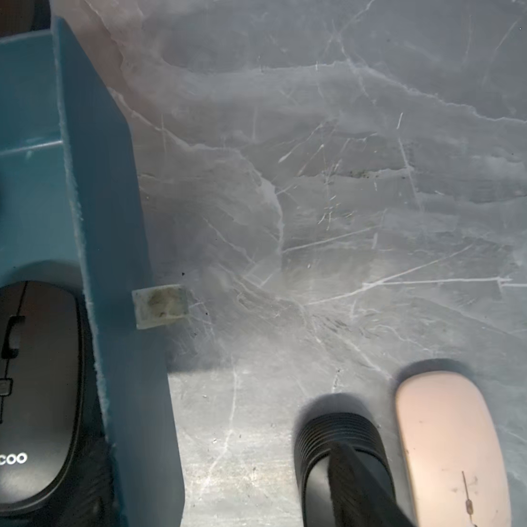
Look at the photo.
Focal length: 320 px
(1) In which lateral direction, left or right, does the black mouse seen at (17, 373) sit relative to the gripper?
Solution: Left
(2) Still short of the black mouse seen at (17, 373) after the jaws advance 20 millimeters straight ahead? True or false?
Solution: True
